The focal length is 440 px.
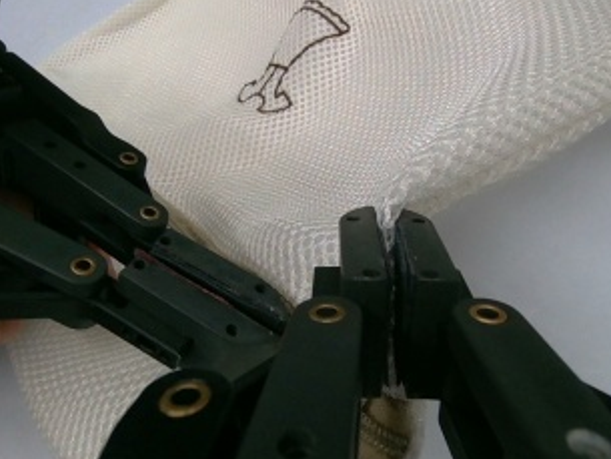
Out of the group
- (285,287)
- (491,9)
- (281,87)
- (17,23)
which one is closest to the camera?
(285,287)

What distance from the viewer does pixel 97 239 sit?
5.84 inches

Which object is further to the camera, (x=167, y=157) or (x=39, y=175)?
(x=167, y=157)

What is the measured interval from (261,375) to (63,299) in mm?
85

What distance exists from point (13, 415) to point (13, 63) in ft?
0.474

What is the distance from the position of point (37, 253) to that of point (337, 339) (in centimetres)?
9.8

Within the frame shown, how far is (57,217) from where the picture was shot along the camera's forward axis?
0.154 m

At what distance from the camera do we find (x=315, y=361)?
62 millimetres

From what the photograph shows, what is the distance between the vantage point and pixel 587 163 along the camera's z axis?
0.594 feet

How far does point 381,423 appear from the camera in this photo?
8.9 centimetres

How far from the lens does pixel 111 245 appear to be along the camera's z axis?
14.6 centimetres

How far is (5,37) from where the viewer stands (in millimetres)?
413

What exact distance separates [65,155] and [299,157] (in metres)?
0.110

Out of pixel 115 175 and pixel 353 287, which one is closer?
pixel 353 287

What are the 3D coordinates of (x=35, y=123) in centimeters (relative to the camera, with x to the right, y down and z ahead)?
(-8.8, -3.5, 14.9)

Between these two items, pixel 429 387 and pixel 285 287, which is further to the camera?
pixel 285 287

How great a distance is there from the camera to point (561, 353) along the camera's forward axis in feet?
0.472

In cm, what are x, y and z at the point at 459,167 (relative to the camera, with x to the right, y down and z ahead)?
(4.8, -1.9, 13.2)

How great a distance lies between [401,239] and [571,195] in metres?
0.124

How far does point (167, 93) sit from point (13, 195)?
15.4 cm

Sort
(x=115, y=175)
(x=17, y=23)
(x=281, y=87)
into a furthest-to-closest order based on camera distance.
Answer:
(x=17, y=23) → (x=281, y=87) → (x=115, y=175)

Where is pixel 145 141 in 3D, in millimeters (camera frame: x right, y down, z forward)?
(-91, -51, 258)

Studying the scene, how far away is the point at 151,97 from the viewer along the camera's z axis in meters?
0.289
